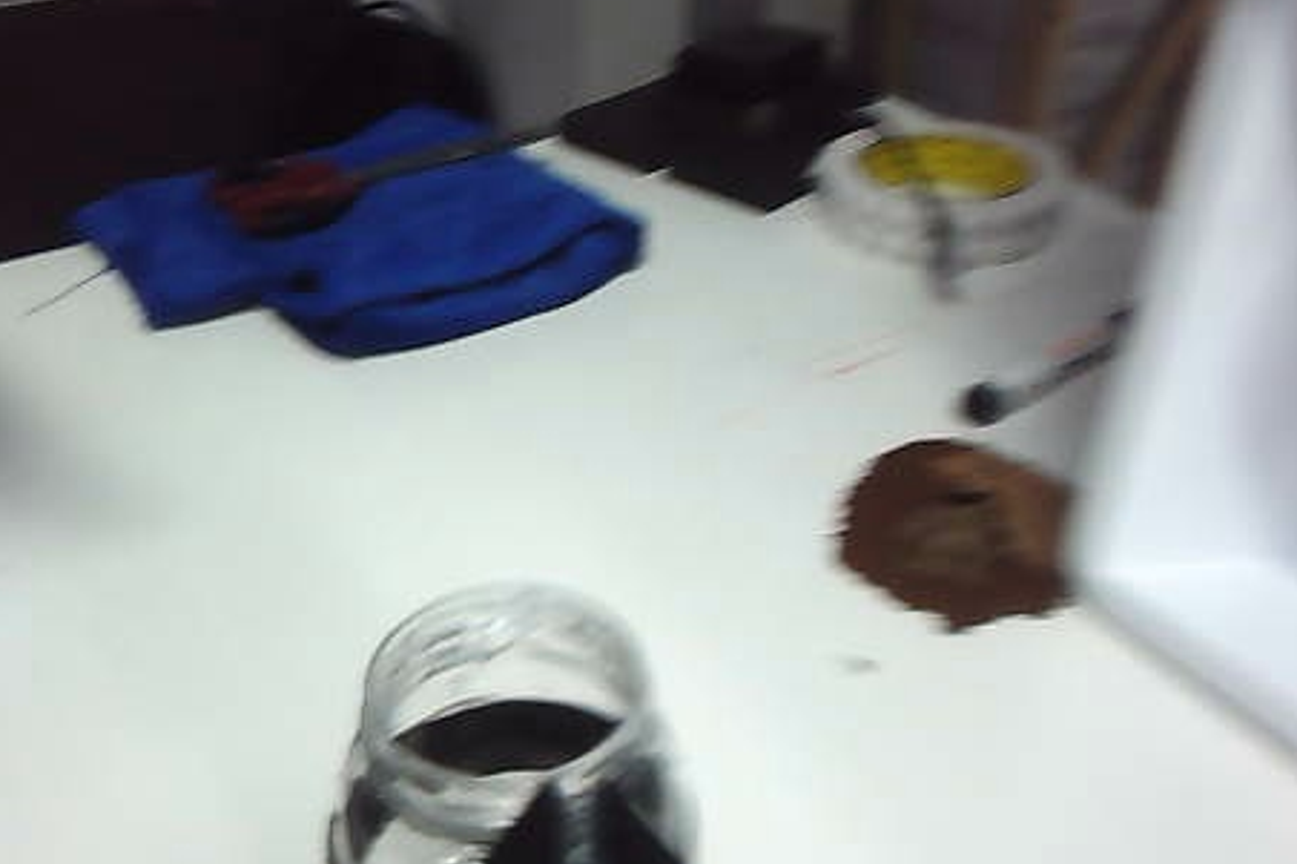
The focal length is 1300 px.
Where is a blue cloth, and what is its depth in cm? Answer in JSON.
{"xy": [443, 254], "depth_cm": 56.0}
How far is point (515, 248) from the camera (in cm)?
57.3
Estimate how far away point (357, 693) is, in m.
0.385
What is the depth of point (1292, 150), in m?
0.315
